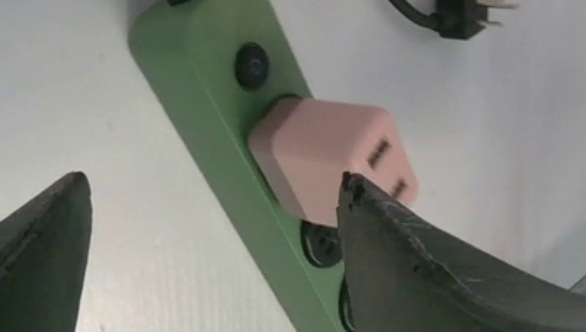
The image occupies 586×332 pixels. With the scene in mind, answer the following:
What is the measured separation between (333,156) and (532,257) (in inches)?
15.75

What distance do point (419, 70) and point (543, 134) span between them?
21.1 centimetres

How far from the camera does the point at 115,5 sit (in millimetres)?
205

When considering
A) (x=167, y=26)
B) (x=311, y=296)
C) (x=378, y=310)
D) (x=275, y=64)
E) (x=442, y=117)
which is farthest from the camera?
(x=442, y=117)

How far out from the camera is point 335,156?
7.72 inches

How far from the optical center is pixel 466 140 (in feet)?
1.395

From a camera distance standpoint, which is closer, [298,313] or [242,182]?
[242,182]

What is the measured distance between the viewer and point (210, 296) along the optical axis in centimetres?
25.7

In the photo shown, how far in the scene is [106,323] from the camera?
0.717ft

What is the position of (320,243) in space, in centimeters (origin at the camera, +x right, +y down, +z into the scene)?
(1.0, 3.1, 26.1)

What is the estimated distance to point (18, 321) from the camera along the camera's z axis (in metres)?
0.092

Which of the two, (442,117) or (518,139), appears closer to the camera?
(442,117)

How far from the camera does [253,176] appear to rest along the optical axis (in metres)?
0.225

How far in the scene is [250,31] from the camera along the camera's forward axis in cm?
21.7

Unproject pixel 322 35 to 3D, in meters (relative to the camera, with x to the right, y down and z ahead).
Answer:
(0.013, -0.062, 0.295)

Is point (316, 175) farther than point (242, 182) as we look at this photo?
No

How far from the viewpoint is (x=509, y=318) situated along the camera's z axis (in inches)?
2.73

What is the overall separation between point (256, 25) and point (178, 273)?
0.099 m

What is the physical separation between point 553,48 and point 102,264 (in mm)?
445

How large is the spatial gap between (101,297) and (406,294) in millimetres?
146

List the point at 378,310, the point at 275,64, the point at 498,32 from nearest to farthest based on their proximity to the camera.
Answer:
the point at 378,310 < the point at 275,64 < the point at 498,32

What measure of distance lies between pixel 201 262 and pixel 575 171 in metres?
0.461

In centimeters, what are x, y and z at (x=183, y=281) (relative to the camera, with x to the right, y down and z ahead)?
(-4.3, 4.5, 24.5)
